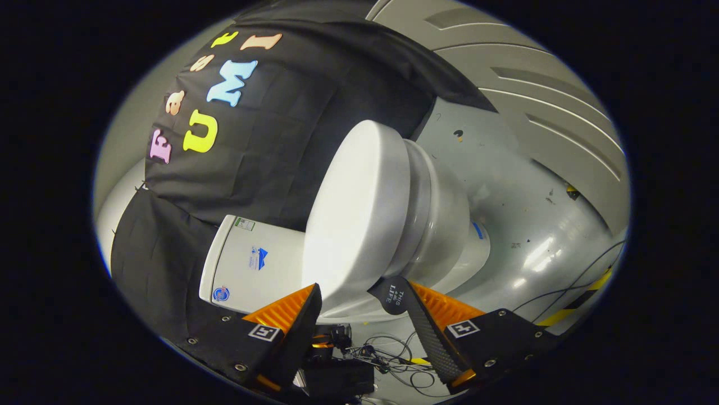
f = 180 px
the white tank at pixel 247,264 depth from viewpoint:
423 mm.
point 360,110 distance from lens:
845 mm.
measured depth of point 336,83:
735 mm.
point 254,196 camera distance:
1039 mm.
